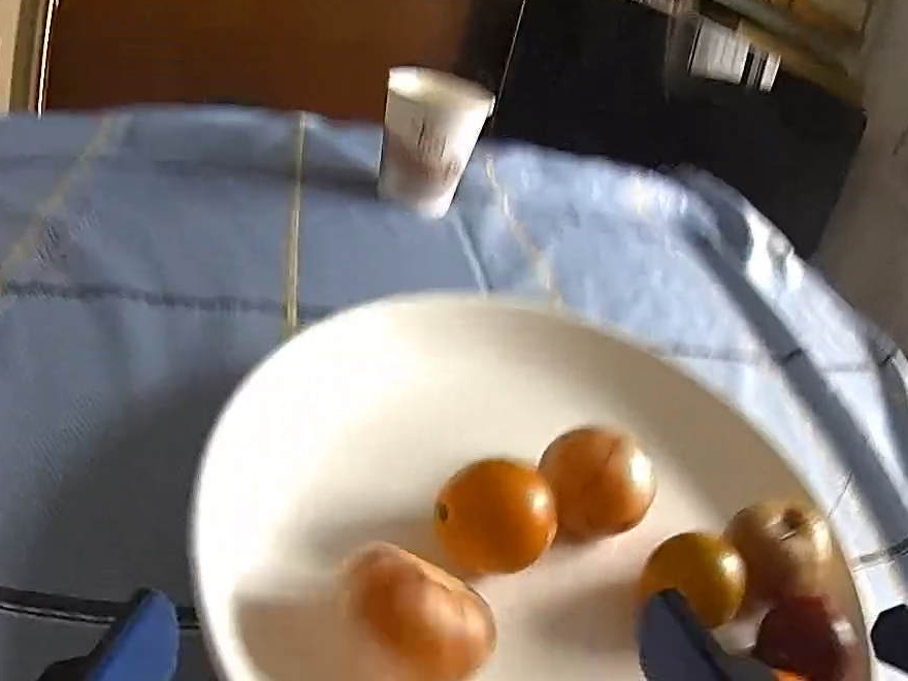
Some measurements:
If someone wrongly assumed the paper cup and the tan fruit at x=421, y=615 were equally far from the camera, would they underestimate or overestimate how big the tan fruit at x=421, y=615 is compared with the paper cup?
overestimate
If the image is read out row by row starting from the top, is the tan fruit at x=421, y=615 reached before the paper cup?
no
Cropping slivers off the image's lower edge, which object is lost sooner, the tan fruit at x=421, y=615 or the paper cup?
the tan fruit
